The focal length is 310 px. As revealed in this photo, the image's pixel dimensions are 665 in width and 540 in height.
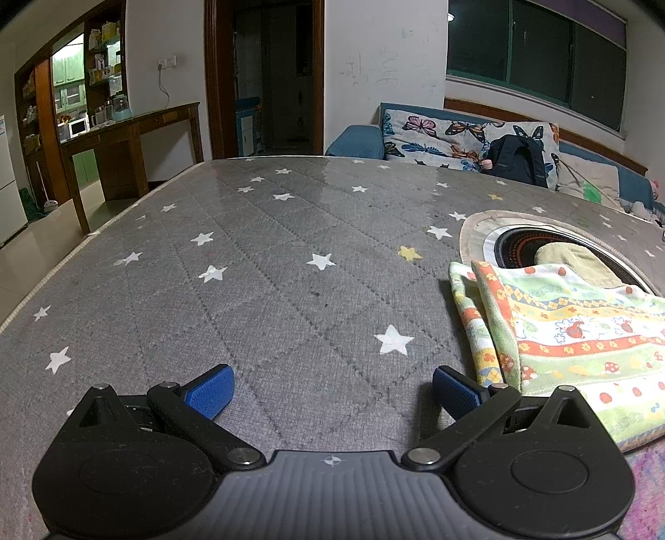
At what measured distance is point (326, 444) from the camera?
0.435 feet

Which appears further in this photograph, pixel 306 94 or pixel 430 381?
pixel 306 94

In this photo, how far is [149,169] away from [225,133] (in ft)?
2.434

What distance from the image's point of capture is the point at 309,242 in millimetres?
280

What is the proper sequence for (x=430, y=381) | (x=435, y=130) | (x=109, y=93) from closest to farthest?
(x=430, y=381), (x=435, y=130), (x=109, y=93)

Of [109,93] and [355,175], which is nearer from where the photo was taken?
[355,175]

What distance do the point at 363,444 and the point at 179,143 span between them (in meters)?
2.534

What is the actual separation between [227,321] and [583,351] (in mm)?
236

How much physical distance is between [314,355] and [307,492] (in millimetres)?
126

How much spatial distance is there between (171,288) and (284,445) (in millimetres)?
159

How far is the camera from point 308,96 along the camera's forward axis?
10.062 ft

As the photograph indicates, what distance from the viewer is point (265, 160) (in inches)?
20.91

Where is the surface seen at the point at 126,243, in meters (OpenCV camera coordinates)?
(-0.233, -0.055, 0.287)

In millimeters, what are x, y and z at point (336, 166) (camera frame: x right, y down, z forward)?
(1, -208, 486)

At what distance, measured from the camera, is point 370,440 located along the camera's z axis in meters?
0.134

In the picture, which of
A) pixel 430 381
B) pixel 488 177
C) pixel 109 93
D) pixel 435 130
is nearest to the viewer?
pixel 430 381

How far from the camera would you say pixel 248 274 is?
238mm

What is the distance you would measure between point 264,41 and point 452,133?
297.6 cm

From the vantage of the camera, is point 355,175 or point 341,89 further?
point 341,89

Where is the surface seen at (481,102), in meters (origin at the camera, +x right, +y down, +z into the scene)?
(1.130, -1.461, 1.865)

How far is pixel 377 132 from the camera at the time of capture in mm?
1564

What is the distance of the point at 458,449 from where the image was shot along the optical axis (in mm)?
61

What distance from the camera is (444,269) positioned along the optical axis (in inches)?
9.77
